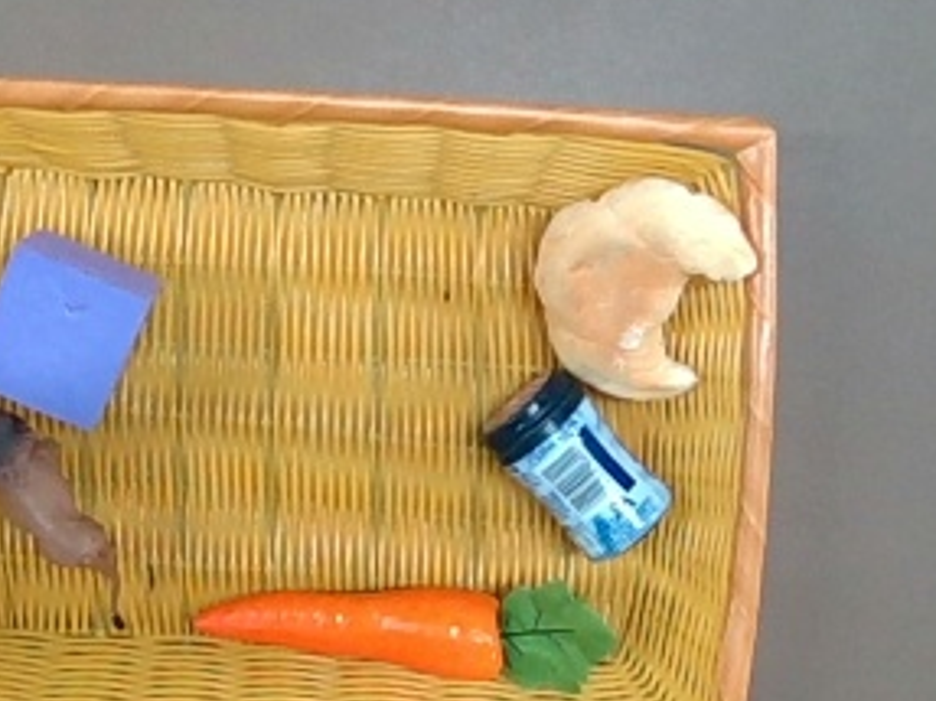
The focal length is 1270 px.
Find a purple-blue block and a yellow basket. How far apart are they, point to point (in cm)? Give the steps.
Purple-blue block: at (66, 314), depth: about 51.1 cm
Yellow basket: at (334, 242), depth: about 56.3 cm
Difference across the image: about 11.4 cm
Depth difference = 56.3 - 51.1 = 5.2 cm
Straight-line distance = sqrt(difference across the image^2 + depth difference^2) = sqrt(11.4^2 + 5.2^2) = 12.5 cm
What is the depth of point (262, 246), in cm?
56.3
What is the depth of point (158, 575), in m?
0.588
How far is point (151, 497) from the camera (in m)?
0.582
